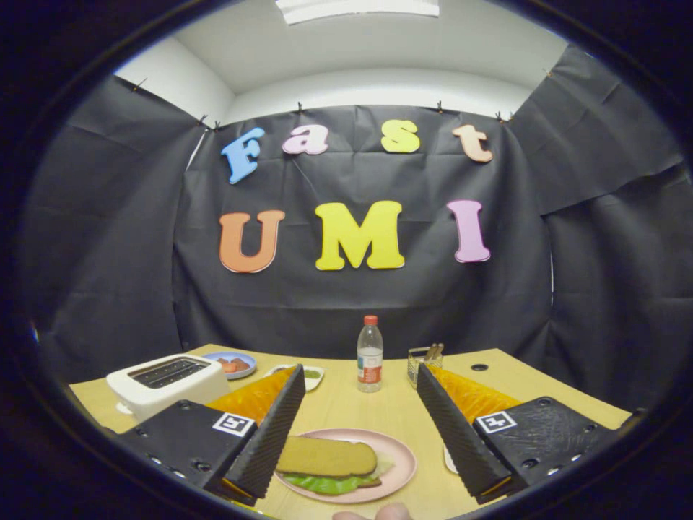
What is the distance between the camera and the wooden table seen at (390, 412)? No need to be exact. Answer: Around 38 cm
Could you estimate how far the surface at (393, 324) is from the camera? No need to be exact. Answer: Around 87 cm
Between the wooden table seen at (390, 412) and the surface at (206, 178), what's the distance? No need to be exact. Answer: Around 132 cm
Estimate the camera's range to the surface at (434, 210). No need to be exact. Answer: Around 92 cm
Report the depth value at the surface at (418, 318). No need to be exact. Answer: Around 87 cm
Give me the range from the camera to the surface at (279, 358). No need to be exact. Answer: Around 75 cm
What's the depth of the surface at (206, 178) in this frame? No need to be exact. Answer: Around 98 cm
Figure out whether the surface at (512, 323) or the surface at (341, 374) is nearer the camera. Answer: The surface at (341, 374)
